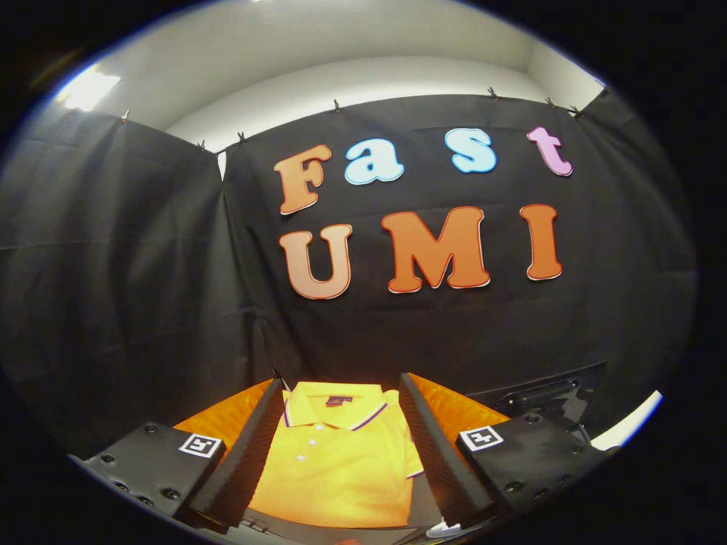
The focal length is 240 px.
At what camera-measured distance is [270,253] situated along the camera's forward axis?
100.2 centimetres

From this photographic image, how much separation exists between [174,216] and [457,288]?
1107 mm

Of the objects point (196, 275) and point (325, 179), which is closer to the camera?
point (196, 275)

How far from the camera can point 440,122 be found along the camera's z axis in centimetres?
83.9

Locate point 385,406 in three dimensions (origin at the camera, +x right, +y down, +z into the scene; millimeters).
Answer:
(49, 296, 406)

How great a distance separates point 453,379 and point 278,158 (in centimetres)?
135.1

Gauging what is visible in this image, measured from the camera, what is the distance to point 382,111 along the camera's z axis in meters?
0.891

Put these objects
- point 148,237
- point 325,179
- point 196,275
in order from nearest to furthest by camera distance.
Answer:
point 148,237, point 196,275, point 325,179

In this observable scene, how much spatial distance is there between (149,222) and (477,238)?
117.8 centimetres

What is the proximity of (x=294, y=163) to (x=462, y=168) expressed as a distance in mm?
728

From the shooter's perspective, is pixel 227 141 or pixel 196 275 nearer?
pixel 196 275

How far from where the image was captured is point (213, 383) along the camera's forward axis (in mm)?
707

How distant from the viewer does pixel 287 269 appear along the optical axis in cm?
98.4

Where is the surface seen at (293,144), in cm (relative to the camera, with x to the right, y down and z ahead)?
(-31.6, -70.9, 97.8)

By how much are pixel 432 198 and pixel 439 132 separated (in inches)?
14.78

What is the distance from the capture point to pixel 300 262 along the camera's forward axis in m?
0.969

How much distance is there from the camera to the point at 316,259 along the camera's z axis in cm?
95.3

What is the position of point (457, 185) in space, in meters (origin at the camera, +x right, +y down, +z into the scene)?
(0.370, -0.380, 0.835)

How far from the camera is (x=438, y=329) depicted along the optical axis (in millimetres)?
847

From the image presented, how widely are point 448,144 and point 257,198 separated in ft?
2.944

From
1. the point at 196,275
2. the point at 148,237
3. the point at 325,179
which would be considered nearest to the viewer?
the point at 148,237

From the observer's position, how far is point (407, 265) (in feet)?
2.871

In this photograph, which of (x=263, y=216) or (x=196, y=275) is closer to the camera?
(x=196, y=275)
